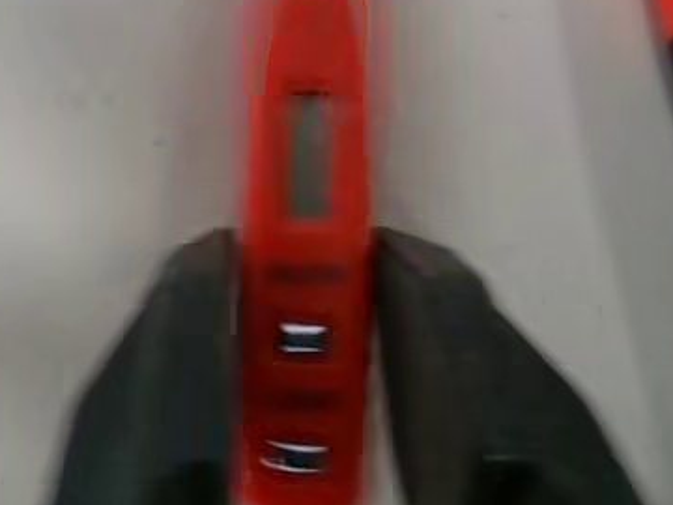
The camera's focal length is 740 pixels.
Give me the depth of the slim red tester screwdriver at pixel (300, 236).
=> 0.092 m
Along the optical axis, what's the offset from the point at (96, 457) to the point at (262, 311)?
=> 0.027 m
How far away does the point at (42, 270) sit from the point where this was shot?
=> 0.094 m
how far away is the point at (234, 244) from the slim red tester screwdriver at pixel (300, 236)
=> 0.009 m
